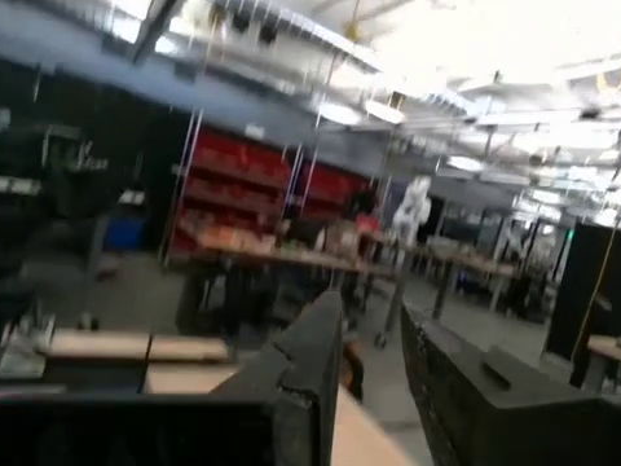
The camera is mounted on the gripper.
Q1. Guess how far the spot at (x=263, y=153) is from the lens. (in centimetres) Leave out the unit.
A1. 432

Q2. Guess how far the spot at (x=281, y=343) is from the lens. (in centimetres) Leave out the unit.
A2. 8

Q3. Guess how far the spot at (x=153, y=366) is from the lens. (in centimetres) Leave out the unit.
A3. 66

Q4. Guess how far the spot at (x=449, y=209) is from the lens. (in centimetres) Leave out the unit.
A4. 531

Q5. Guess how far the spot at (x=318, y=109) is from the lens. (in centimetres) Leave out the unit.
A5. 488

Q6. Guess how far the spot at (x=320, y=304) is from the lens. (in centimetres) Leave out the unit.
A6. 10

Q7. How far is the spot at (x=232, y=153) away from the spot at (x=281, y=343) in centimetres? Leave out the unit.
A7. 423

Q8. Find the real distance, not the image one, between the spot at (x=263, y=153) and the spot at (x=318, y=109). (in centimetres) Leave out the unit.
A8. 102

